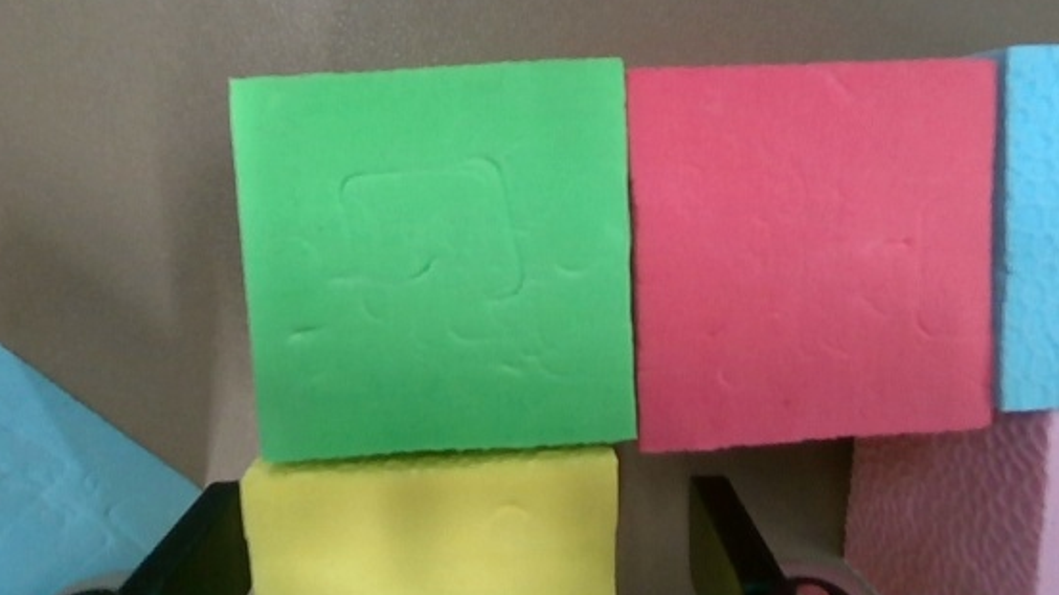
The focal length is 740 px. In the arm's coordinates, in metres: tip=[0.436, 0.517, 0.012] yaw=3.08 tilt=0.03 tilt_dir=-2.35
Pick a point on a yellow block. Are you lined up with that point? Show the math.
Yellow block: at (452, 563)
Spot straight below the gripper: (470, 490)
Gap right in the image ≈ -0.001 m
Gap up in the image ≈ 0.007 m (measured in the arm's xy plane; from this camera angle, the point appears below the landing spot)
Image right, in the arm's axes = (cos(yaw), sin(yaw)) = (cos(3.08), sin(3.08)) = (-0.998, 0.062)
Image up, in the arm's axes = (-sin(yaw), cos(yaw)) = (-0.062, -0.998)
Move = gap right × image right + gap up × image up = -0.001 × (-0.998, 0.062) + 0.007 × (-0.062, -0.998) = (0.001, -0.007) m
New position = tip + move = (0.436, 0.517) + (0.001, -0.007) = (0.437, 0.510) m
Distance to move = √(0.001² + (-0.007)²) = 0.007 m
Lined up (within 0.02 m)? 0.007 < 0.02, so yes
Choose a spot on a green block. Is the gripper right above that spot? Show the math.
Green block: at (435, 213)
Spot straight below the gripper: (470, 490)
Gap right in the image ≈ -0.003 m
Gap up in the image ≈ 0.065 m
Image right, in the arm's axes = (cos(yaw), sin(yaw)) = (cos(3.08), sin(3.08)) = (-0.998, 0.062)
Image up, in the arm's axes = (-sin(yaw), cos(yaw)) = (-0.062, -0.998)
Move = gap right × image right + gap up × image up = -0.003 × (-0.998, 0.062) + 0.065 × (-0.062, -0.998) = (-0.001, -0.065) m
New position = tip + move = (0.436, 0.517) + (-0.001, -0.065) = (0.435, 0.452) m
Distance to move = √((-0.001)² + (-0.065)²) = 0.065 m
Lined up (within 0.02 m)? 0.065 ≥ 0.02, so no
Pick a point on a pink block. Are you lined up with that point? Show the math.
Pink block: at (814, 198)
Spot straight below the gripper: (470, 490)
Gap right in the image ≈ 0.057 m
Gap up in the image ≈ 0.067 m
Image right, in the arm's axes = (cos(yaw), sin(yaw)) = (cos(3.08), sin(3.08)) = (-0.998, 0.062)
Image up, in the arm's axes = (-sin(yaw), cos(yaw)) = (-0.062, -0.998)
Move = gap right × image right + gap up × image up = 0.057 × (-0.998, 0.062) + 0.067 × (-0.062, -0.998) = (-0.061, -0.063) m
New position = tip + move = (0.436, 0.517) + (-0.061, -0.063) = (0.375, 0.454) m
Distance to move = √((-0.061)² + (-0.063)²) = 0.088 m
Lined up (within 0.02 m)? 0.088 ≥ 0.02, so no
